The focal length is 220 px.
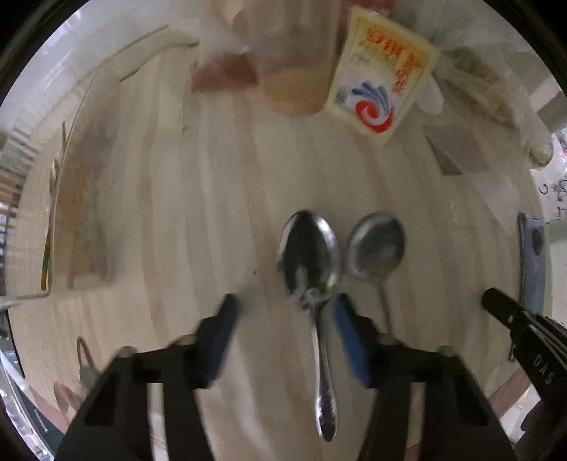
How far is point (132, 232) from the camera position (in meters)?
0.137

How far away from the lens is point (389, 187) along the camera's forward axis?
0.135 meters

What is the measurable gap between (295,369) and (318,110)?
0.183 metres

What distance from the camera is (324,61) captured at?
0.101 meters

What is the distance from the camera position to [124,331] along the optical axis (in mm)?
127

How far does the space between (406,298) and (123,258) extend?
207 millimetres

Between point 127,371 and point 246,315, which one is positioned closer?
point 127,371

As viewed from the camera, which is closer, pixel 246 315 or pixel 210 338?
pixel 210 338

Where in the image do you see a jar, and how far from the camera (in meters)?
(293, 71), 0.111 meters

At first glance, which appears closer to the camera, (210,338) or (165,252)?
(210,338)

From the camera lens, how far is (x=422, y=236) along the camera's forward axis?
0.130m

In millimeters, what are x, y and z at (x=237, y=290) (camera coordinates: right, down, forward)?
(-29, 31, 129)

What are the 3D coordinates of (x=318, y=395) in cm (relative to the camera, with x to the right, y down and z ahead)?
(2.1, 10.1, 11.5)

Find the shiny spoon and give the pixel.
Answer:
[309,255]

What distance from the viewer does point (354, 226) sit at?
13.2cm

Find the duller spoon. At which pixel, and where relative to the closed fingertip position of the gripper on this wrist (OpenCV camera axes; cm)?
(377, 244), offset (5.2, -3.3, -1.5)

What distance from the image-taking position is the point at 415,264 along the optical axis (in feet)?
0.418

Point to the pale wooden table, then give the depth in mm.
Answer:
(198, 198), 138 mm

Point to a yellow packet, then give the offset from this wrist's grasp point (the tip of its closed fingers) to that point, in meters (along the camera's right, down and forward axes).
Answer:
(379,78), offset (0.057, -0.133, -0.035)

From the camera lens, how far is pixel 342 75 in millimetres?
110

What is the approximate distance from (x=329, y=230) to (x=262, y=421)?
0.140 meters

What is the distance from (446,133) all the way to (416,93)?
8.6 centimetres
